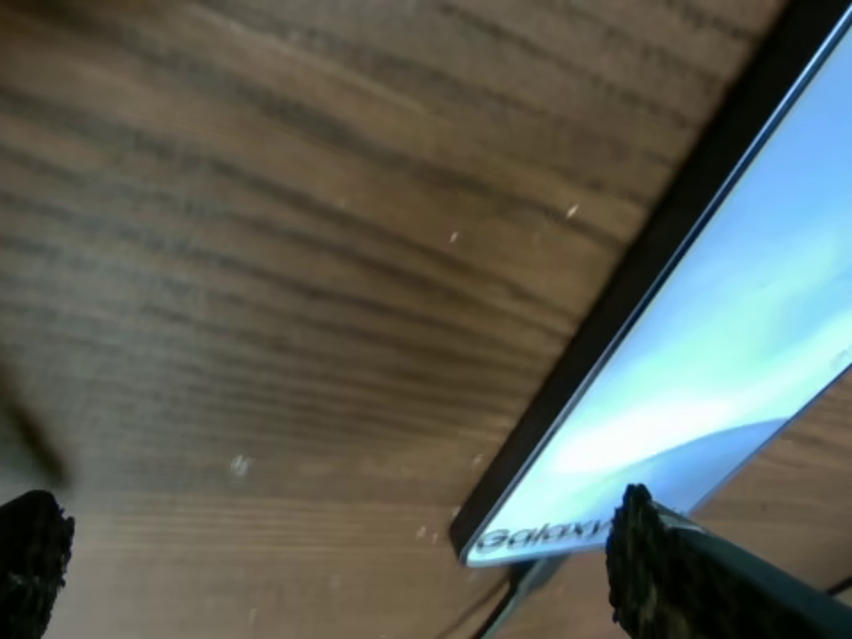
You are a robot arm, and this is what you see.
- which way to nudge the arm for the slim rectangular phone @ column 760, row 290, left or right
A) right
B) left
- A
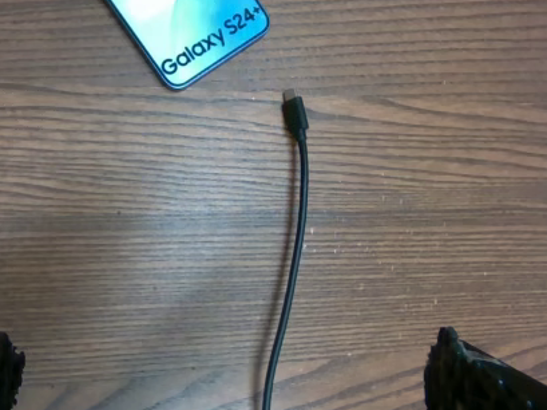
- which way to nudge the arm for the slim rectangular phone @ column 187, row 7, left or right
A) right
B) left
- B
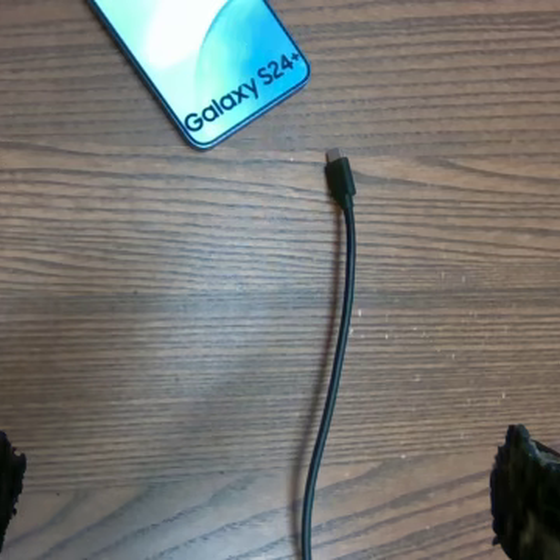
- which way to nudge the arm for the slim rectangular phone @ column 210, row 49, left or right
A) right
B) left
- B
